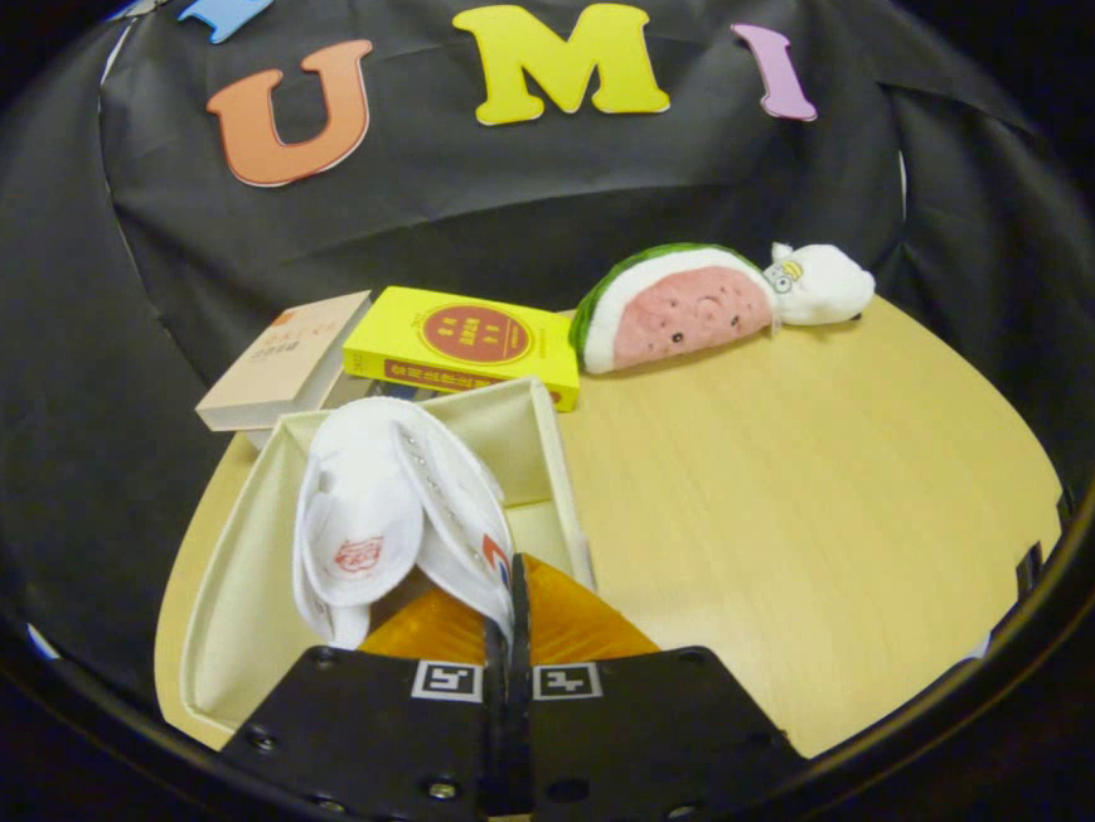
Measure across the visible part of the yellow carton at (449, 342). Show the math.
True span ≈ 26.9 cm
Edges: (355, 327), (576, 364)
Span in the image = √((576 − 355)² + (364 − 327)²) = 224 px
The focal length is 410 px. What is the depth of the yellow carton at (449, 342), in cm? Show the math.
Distance = focal length × true span ÷ span in the image = 410 × 26.9 ÷ 224 = 49.2 cm
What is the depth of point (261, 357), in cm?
45.7
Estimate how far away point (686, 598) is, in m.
0.24
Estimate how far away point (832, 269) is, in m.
0.46
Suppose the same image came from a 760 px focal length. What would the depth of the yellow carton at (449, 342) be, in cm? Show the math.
Distance = focal length × true span ÷ span in the image = 760 × 26.9 ÷ 224 = 91.3 cm
